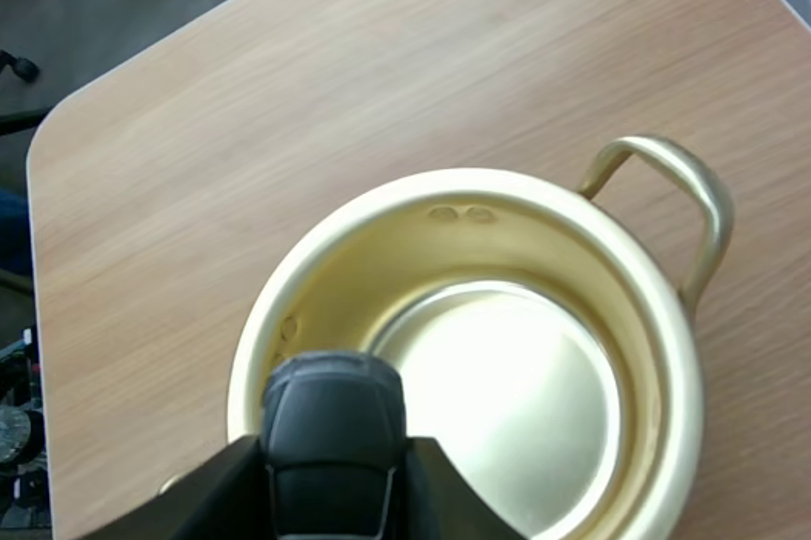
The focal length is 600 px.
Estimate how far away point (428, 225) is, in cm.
24.9
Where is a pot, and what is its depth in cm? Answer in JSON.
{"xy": [534, 331], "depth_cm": 26.8}
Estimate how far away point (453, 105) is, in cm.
32.8
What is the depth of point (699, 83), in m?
0.284
